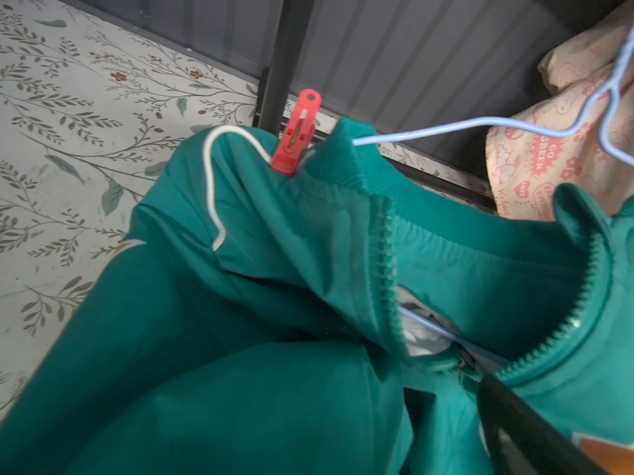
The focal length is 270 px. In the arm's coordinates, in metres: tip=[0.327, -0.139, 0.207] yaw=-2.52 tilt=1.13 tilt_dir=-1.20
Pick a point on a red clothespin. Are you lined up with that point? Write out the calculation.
Red clothespin: pixel (299, 131)
Going straight down, the gripper lands at: (246, 413)
Error right in the picture ≈ -0.030 m (as if seen from straight overhead; perspective puts the point's pixel right of the landing spot)
Error up in the picture ≈ 0.110 m
Picture right, in the arm's axes = (cos(yaw), sin(yaw)) = (cos(-2.52), sin(-2.52)) = (-0.813, -0.582)
Picture up, in the arm's axes = (-sin(yaw), cos(yaw)) = (0.582, -0.813)
Move = error right × picture right + error up × picture up = -0.030 × (-0.813, -0.582) + 0.110 × (0.582, -0.813) = (0.088, -0.072) m
New position = tip + move = (0.327, -0.139) + (0.088, -0.072) = (0.415, -0.211) m
Distance to move = √(0.088² + (-0.072)²) = 0.114 m
Lined up (within 0.02 m)? 0.114 ≥ 0.02, so no
